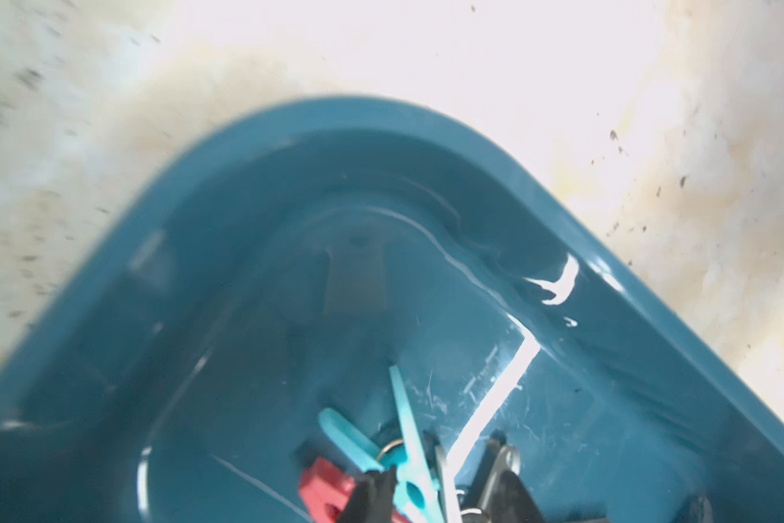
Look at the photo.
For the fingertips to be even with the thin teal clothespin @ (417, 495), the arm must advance 28 millimeters.
